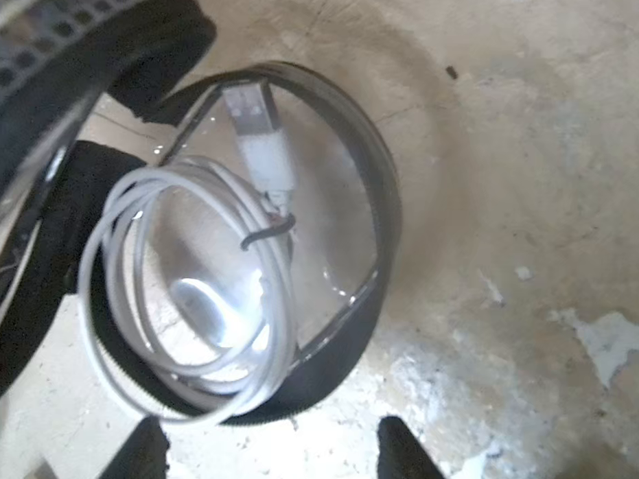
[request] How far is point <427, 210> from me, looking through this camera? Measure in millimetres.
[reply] I'd estimate 144 mm.
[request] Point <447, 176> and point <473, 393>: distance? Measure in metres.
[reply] The distance is about 0.059 m.
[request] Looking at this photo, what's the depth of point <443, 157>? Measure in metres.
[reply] Point <443, 157> sits about 0.141 m away.
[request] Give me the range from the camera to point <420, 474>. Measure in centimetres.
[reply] 8.4 cm from the camera.
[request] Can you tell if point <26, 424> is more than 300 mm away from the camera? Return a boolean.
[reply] False
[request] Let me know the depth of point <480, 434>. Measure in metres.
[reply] 0.147 m.
